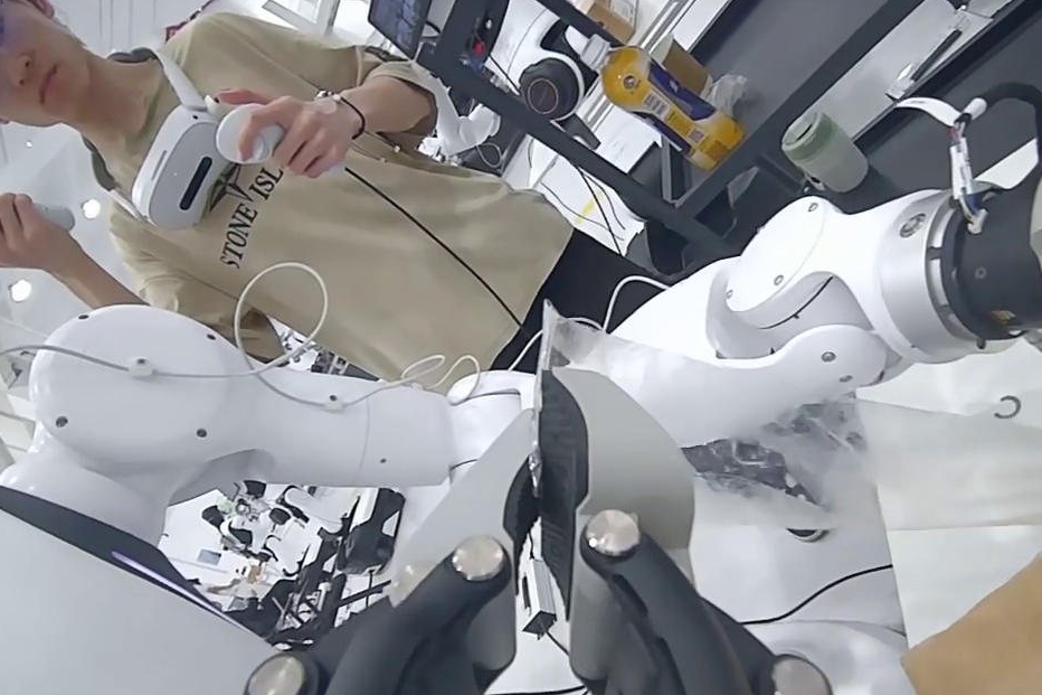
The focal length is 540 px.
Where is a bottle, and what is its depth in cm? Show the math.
Pixel: (641, 85)
Opposite edges: (606, 60), (729, 153)
Span in the image = sqrt((729 - 606)^2 + (153 - 60)^2) = 154 px
Physical span ≈ 17.2 cm
Depth = focal length * physical span / span in the image = 540 * 17.2 / 154 = 60.3 cm
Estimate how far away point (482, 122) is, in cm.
167.0
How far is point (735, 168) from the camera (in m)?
0.600
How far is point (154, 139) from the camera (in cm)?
62.0
